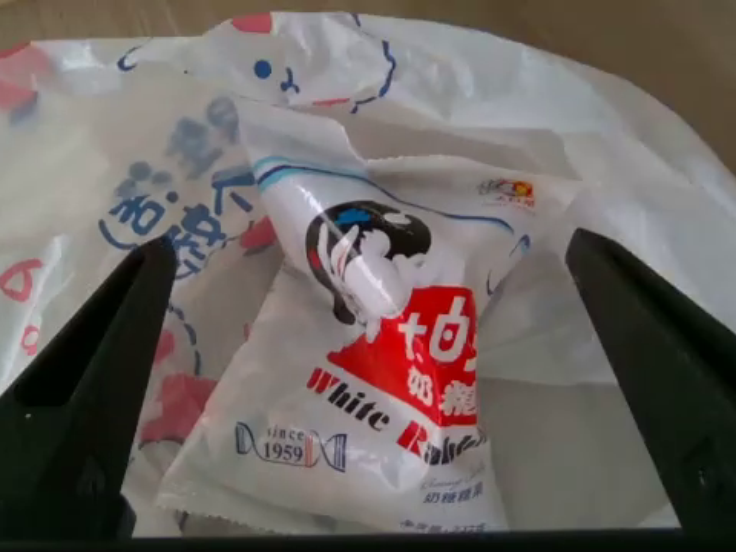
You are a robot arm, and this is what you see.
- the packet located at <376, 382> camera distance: 0.180 metres
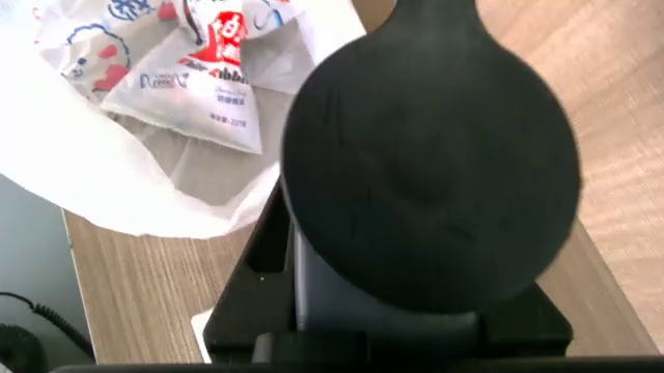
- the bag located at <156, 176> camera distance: 0.244 metres
